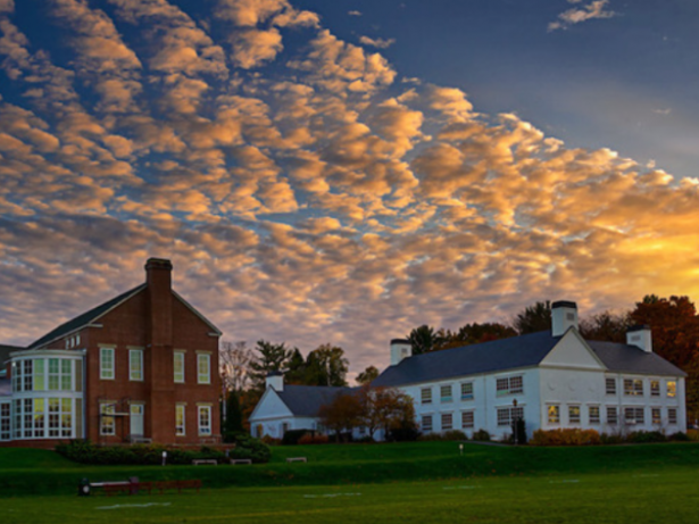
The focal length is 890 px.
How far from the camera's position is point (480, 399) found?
238 ft

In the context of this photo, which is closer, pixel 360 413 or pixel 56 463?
pixel 56 463

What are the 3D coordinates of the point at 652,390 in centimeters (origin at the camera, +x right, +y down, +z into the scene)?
(2499, 1062, 7637)

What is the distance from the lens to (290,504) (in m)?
25.2

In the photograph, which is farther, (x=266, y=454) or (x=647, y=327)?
(x=647, y=327)

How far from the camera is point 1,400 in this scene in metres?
58.0

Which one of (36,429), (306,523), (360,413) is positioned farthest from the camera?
(360,413)

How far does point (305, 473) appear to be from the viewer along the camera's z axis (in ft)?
129

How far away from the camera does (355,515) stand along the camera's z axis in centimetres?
1984

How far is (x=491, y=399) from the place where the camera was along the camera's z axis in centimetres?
7129

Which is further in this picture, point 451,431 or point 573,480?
point 451,431

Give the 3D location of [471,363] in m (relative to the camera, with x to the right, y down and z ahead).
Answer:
(10.00, 8.40, 75.13)

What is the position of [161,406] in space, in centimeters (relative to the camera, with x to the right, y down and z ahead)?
(-1286, 992, 6033)

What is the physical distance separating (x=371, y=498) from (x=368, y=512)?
6.12 metres

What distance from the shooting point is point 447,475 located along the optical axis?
4277 cm

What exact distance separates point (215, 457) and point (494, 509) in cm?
2833

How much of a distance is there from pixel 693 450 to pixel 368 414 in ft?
78.1

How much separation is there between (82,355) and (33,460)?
11853 millimetres

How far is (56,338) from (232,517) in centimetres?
4512

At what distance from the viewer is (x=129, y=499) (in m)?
28.5

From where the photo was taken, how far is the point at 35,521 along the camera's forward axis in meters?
20.1

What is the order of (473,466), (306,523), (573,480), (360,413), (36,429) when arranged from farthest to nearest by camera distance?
(360,413) > (36,429) > (473,466) > (573,480) > (306,523)

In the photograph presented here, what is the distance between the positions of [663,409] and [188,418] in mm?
40162
